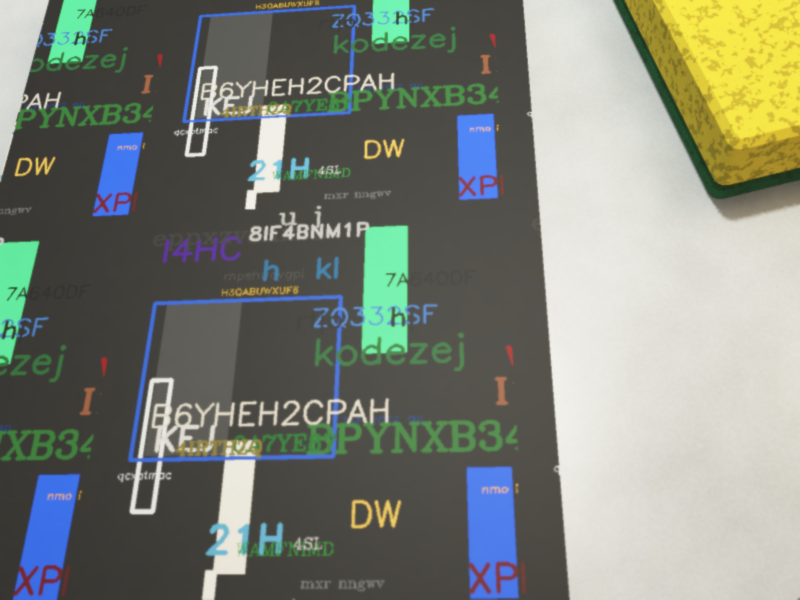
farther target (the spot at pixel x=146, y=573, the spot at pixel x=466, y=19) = The spot at pixel x=466, y=19.
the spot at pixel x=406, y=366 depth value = 20.7 centimeters.
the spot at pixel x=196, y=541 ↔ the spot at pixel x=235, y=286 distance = 6.5 centimeters.
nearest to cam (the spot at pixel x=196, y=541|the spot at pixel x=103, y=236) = The spot at pixel x=196, y=541.
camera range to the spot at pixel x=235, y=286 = 22.2 centimeters.
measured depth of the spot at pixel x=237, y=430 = 20.4 centimeters.
